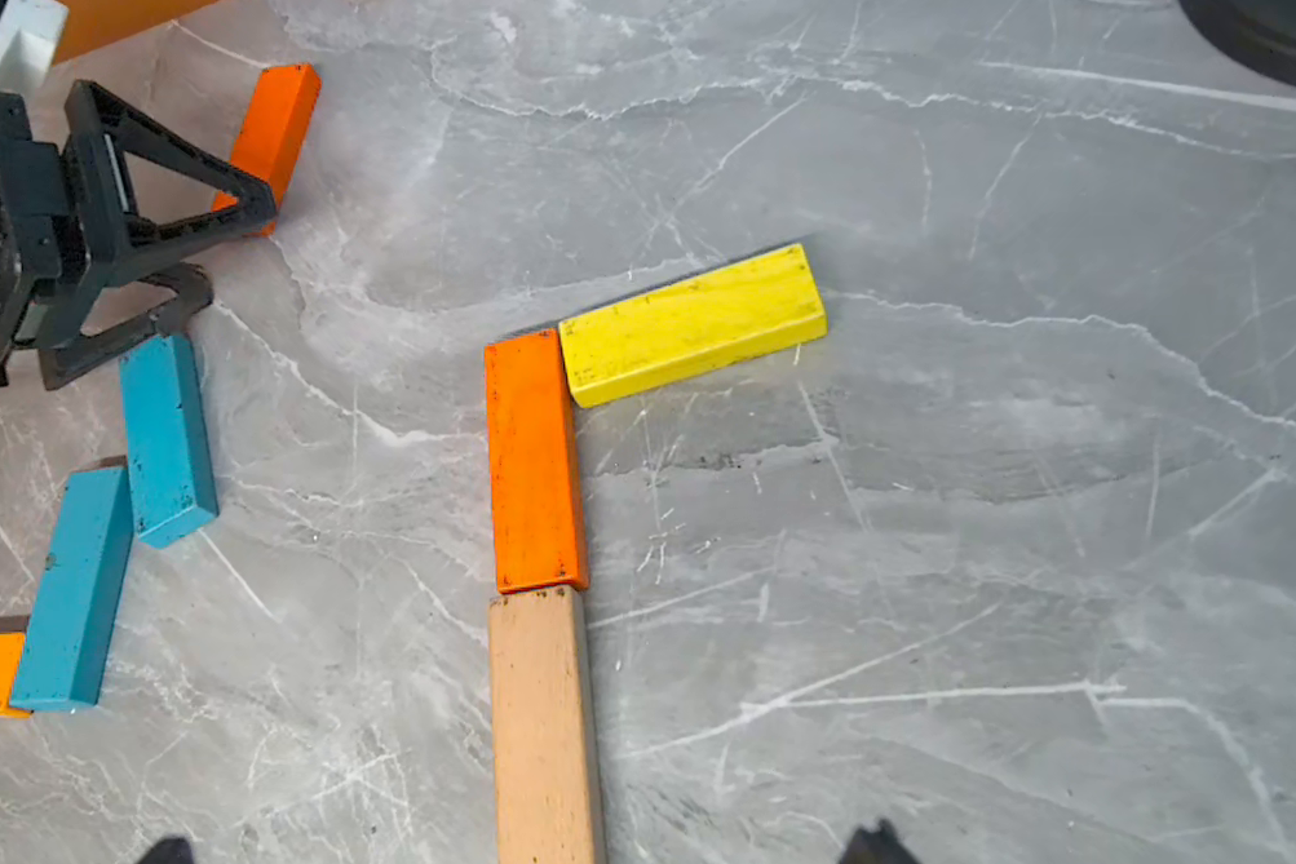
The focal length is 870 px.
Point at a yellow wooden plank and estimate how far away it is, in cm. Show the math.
Location: (737, 314)
Edge pixels: (564, 365), (816, 288)
Size in the image = √((816 - 564)² + (365 - 288)²) = 264 px
Physical size ≈ 9.0 cm
Distance from the camera = focal length · physical size / size in the image = 870 · 9.0 / 264 = 29.7 cm
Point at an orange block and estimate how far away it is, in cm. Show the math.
Location: (539, 508)
Edge pixels: (523, 336), (543, 586)
Size in the image = √((543 - 523)² + (586 - 336)²) = 251 px
Physical size ≈ 8.8 cm
Distance from the camera = focal length · physical size / size in the image = 870 · 8.8 / 251 = 30.5 cm
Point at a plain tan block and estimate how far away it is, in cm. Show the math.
Location: (547, 787)
Edge pixels: (493, 762), (594, 757)
Size in the image = √((594 - 493)² + (762 - 757)²) = 101 px
Physical size ≈ 3.1 cm
Distance from the camera = focal length · physical size / size in the image = 870 · 3.1 / 101 = 26.7 cm
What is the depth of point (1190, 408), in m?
0.26
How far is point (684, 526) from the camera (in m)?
0.29
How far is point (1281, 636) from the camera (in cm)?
22.5
